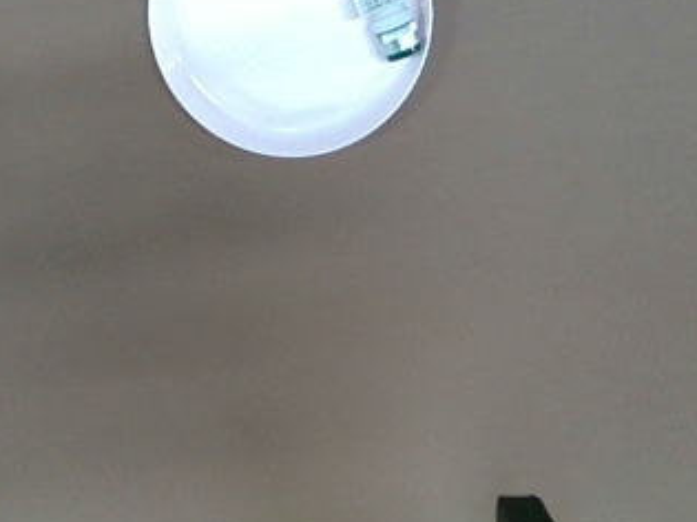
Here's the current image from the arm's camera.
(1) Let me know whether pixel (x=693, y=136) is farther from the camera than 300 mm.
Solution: Yes
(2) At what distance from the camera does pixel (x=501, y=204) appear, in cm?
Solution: It's about 60.9 cm away.
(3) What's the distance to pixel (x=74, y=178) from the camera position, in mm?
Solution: Pixel (x=74, y=178) sits about 599 mm away.
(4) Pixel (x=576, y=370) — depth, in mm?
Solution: 659 mm.
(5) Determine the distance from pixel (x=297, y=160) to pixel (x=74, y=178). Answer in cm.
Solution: Approximately 16.0 cm.
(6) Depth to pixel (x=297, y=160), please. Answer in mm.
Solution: Estimated at 595 mm.
